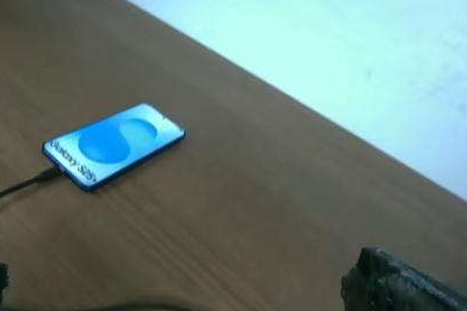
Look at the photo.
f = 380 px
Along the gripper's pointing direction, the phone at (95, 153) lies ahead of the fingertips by 275 mm.
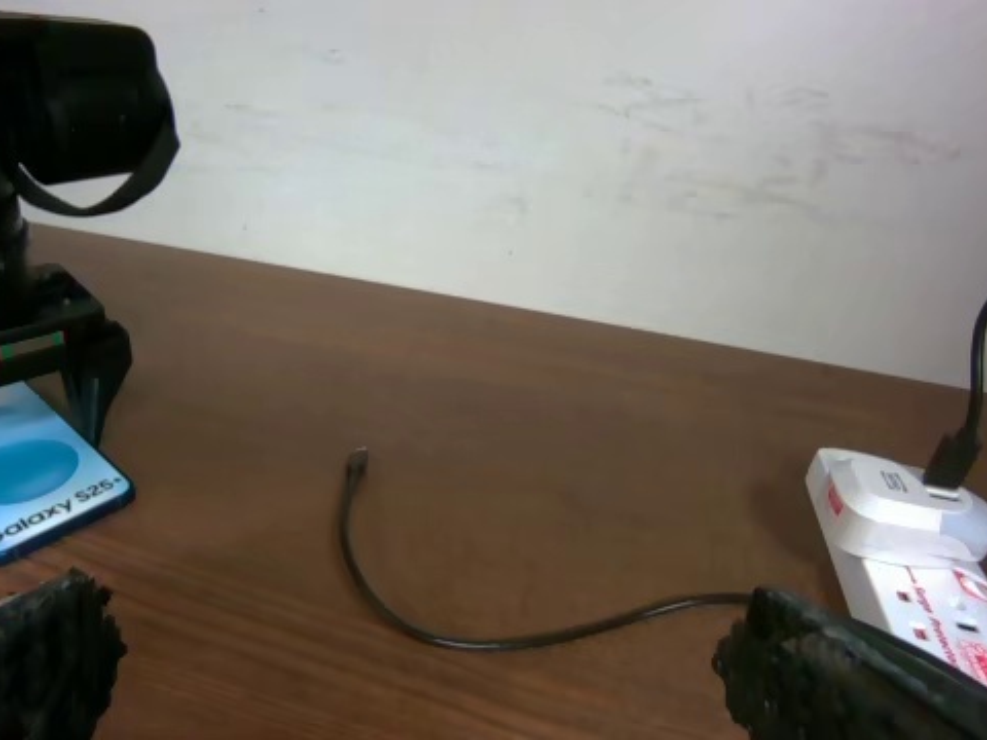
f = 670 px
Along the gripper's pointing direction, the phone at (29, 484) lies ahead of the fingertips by 221 mm.
